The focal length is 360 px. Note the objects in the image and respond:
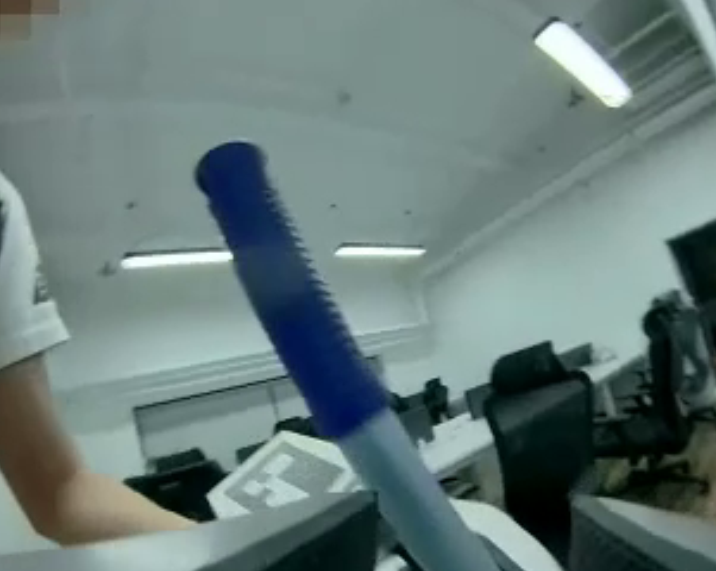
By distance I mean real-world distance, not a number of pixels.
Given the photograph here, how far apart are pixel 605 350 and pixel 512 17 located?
3696mm

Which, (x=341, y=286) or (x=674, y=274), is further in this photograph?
(x=341, y=286)

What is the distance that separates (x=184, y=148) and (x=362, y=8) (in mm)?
1962

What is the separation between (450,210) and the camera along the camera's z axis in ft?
17.279

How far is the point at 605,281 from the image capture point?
12.019ft

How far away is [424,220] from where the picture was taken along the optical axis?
536.5 centimetres

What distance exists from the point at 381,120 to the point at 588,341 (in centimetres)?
356.1

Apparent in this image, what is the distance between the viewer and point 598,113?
3.441 meters

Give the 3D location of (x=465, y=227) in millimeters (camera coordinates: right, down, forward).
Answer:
(1596, -917, 5315)

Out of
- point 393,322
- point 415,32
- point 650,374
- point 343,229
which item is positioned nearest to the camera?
point 650,374

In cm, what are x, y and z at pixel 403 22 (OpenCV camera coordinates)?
(24.3, -210.0, 258.5)

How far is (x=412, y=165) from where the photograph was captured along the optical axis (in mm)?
4220

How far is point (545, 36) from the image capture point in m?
1.869

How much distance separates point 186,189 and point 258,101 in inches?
50.25

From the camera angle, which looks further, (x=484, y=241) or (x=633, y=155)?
(x=484, y=241)

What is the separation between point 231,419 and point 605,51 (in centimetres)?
629.2

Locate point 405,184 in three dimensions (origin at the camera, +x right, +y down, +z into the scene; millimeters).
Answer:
(567, -1293, 4537)

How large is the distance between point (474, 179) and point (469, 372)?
3009 mm

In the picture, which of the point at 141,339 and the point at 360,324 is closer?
the point at 141,339

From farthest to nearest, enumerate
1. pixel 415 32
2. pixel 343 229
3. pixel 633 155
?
pixel 343 229, pixel 633 155, pixel 415 32

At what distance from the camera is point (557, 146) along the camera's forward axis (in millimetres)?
3977

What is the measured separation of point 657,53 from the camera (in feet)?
7.706

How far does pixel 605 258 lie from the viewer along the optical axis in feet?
11.984
